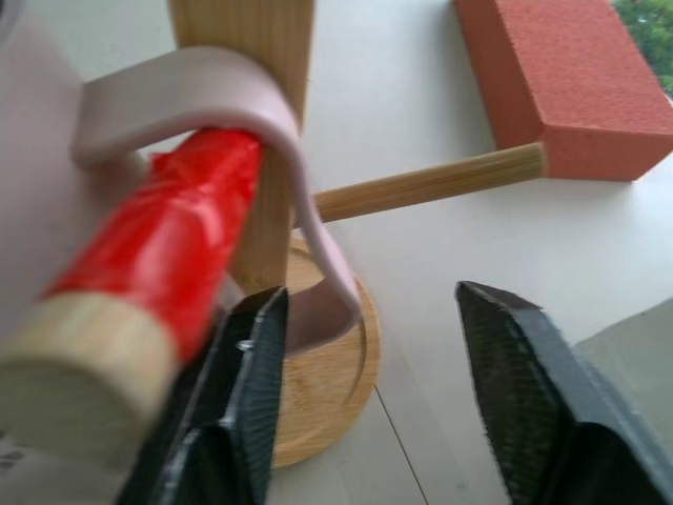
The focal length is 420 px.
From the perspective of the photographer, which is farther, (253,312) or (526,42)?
(526,42)

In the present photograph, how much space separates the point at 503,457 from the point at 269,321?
49 mm

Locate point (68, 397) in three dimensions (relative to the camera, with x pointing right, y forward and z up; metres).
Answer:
(-0.037, 0.057, -0.020)

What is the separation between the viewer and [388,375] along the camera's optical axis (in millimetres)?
191

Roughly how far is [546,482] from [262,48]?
0.087 meters

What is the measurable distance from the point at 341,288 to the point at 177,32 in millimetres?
67

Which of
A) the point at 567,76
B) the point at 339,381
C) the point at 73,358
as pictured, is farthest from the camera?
the point at 567,76

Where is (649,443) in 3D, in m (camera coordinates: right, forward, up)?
(0.043, 0.055, -0.026)

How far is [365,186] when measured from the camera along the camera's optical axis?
0.348ft

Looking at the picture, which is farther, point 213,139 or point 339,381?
point 339,381

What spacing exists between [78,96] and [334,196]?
5.8 cm

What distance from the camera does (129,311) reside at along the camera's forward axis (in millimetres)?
57

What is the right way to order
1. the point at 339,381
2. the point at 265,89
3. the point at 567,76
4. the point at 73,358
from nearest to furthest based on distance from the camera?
the point at 73,358
the point at 265,89
the point at 339,381
the point at 567,76

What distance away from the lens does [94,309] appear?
55 mm

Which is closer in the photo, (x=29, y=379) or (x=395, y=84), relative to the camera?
(x=29, y=379)

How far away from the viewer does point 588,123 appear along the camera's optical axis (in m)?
0.242

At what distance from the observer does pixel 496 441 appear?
0.254 ft

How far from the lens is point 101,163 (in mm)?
69

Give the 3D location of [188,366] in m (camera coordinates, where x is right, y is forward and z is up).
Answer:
(-0.022, 0.064, -0.018)

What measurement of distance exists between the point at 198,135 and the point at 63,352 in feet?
0.123

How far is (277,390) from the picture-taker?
0.083 metres

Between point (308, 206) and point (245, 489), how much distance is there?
5.3cm

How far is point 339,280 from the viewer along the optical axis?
10.7cm
